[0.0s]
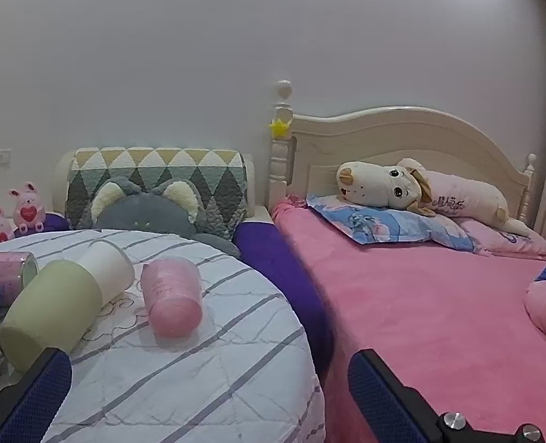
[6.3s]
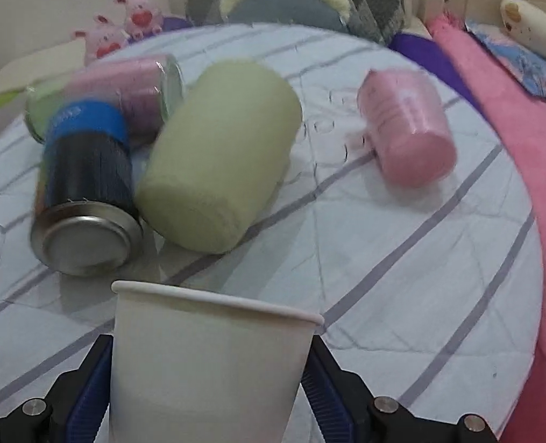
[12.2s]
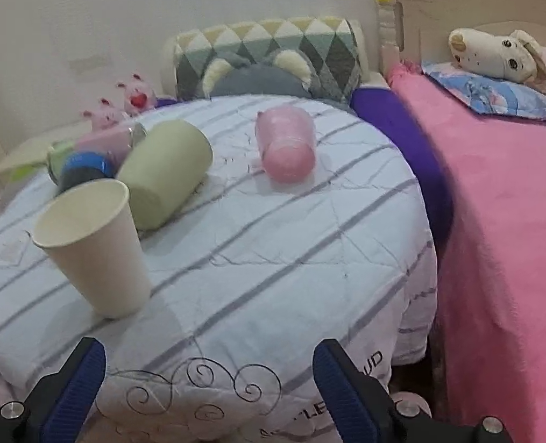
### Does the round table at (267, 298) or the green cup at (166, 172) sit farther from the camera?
Farther: the green cup

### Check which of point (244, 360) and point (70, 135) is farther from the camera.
Point (70, 135) is further.

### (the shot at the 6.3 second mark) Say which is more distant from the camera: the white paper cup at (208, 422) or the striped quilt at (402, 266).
The striped quilt lies farther out.

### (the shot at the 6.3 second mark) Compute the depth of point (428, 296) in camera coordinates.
Its depth is about 16.8 centimeters.

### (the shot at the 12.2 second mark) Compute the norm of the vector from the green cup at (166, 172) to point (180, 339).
It's about 15.2 centimeters.

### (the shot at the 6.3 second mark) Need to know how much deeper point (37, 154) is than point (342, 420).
Roughly 17.8 centimeters farther from the camera.

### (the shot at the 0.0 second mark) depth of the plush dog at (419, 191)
It's 123.1 centimeters away.

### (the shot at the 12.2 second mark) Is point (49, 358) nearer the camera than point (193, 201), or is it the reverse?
Point (49, 358) sits closer.

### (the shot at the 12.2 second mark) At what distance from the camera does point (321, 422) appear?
Depth: 19.9 centimeters.

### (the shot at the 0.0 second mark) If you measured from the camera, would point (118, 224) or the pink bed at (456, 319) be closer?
The pink bed at (456, 319), by the look of it.

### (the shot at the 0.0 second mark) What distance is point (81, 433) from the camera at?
It's about 17.0 centimeters away.

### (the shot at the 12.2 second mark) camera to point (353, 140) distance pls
Close to 39.4 centimeters.

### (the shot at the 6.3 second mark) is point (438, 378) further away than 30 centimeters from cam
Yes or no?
No

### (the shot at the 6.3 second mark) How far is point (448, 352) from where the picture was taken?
It's about 14.8 centimeters away.

